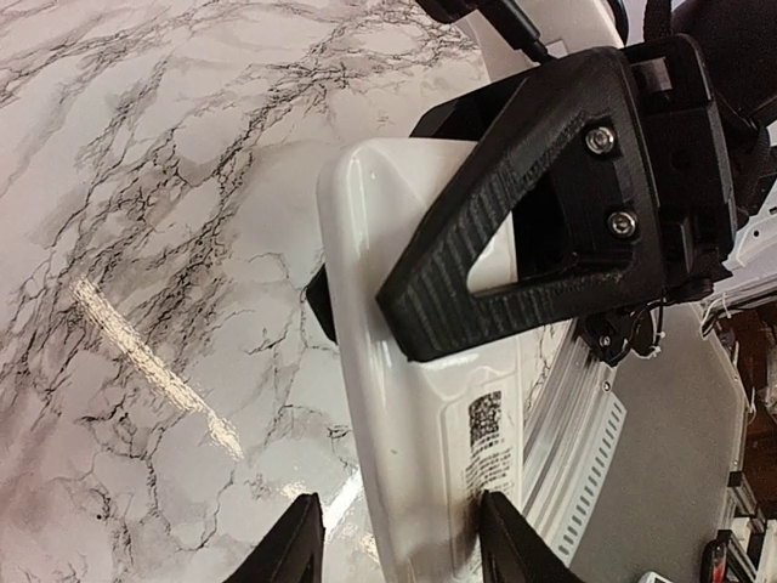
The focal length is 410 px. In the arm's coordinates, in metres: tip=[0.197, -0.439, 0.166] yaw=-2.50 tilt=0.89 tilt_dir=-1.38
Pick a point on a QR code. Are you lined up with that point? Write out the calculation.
QR code: at (483, 409)
Going straight down, the gripper lands at: (400, 513)
Error right in the image ≈ 0.011 m
Error up in the image ≈ 0.025 m
Image right, in the arm's axes = (cos(yaw), sin(yaw)) = (cos(-2.50), sin(-2.50)) = (-0.801, -0.598)
Image up, in the arm's axes = (-sin(yaw), cos(yaw)) = (0.598, -0.801)
Move = error right · image right + error up · image up = 0.011 · (-0.801, -0.598) + 0.025 · (0.598, -0.801) = (0.006, -0.027) m
New position = tip + move = (0.197, -0.439) + (0.006, -0.027) = (0.203, -0.466) m
Length of the move = √(0.006² + (-0.027)²) = 0.028 m
Lined up (within 0.02 m)? 0.028 ≥ 0.02, so no
